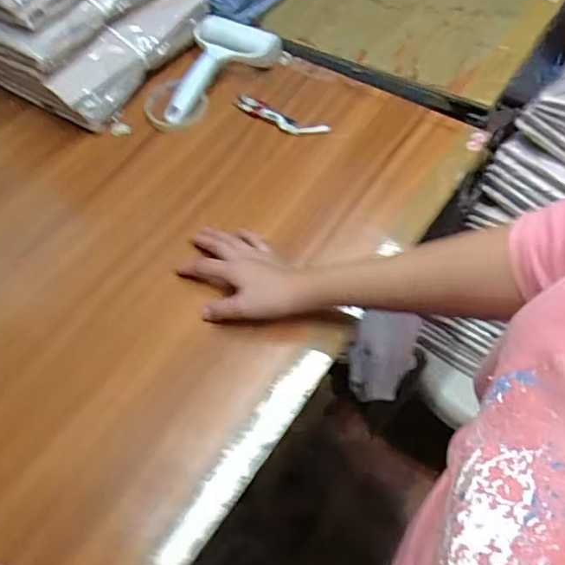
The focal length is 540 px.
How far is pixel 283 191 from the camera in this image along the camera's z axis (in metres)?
0.647

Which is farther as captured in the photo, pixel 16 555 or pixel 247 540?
pixel 247 540

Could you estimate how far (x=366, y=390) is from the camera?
101.8 centimetres

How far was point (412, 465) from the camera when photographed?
1.340 metres

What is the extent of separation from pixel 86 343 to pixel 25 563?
0.669ft

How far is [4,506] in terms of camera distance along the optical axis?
0.455 m

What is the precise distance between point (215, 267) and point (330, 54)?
39.8 centimetres

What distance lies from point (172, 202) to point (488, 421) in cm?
46.7

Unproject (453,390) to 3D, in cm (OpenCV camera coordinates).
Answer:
(31.2, 19.8, 101.7)

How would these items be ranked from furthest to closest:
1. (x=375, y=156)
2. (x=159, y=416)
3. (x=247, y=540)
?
(x=247, y=540), (x=375, y=156), (x=159, y=416)

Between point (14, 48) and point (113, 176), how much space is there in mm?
190

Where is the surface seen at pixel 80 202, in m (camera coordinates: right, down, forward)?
(-0.247, -0.097, 0.645)

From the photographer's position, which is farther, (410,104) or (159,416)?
(410,104)

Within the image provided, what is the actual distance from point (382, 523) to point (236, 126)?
1006 mm

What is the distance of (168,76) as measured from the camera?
2.426 ft

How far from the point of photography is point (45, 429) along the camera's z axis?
493 millimetres

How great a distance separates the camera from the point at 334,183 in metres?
0.653

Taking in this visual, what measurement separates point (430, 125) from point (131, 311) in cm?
43.4

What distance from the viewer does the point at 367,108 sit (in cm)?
70.8

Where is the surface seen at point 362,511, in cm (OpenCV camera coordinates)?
(18.7, 53.7, 129.3)

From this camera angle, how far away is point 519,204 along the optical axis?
2.641 feet

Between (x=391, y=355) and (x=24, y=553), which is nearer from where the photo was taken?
(x=24, y=553)

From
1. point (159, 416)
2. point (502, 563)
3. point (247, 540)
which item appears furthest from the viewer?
point (247, 540)
